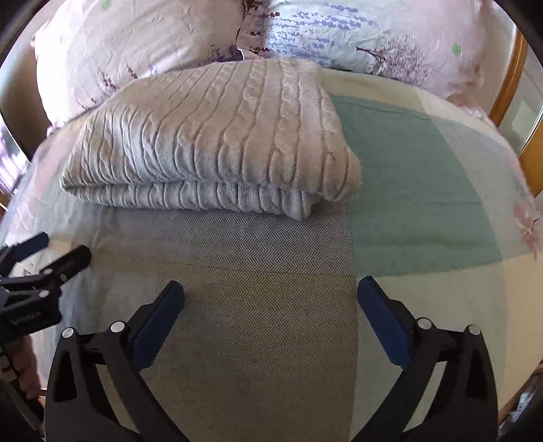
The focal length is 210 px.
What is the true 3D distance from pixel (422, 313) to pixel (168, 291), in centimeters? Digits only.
15.6

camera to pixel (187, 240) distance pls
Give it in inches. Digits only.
5.2

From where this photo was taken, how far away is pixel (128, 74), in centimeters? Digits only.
21.8

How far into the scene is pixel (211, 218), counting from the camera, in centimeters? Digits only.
14.0

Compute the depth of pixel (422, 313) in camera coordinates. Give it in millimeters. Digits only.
103

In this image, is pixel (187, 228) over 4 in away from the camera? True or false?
true

